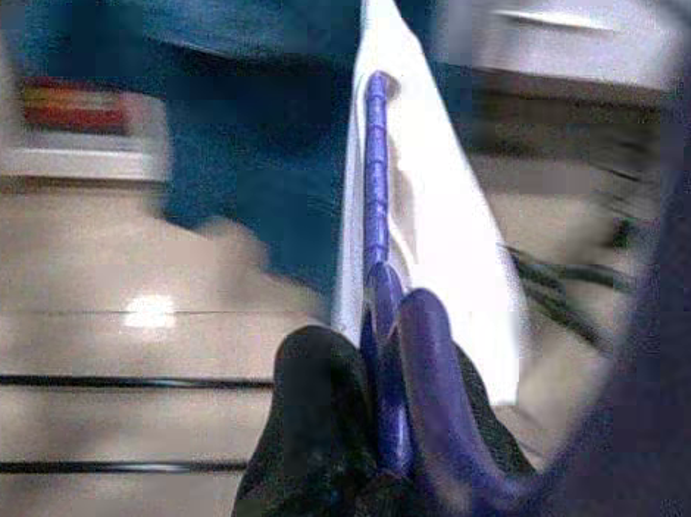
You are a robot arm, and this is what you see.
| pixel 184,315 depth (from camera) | 1.050 m |
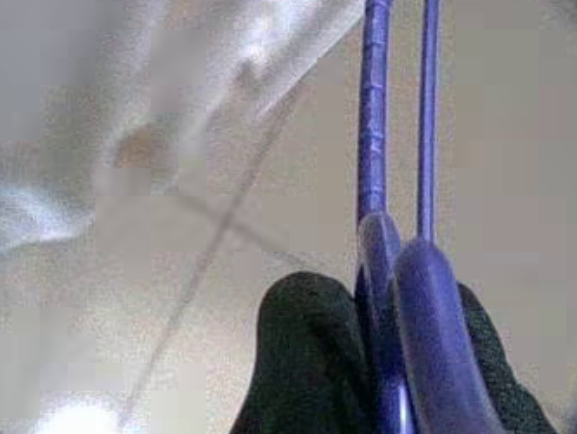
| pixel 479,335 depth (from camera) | 0.074 m |
